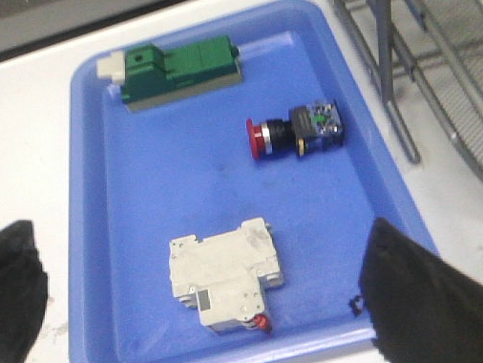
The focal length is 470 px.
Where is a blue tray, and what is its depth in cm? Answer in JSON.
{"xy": [160, 174], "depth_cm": 42.1}
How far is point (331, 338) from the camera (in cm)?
29.5
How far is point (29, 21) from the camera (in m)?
0.53
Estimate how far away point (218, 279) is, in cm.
32.1
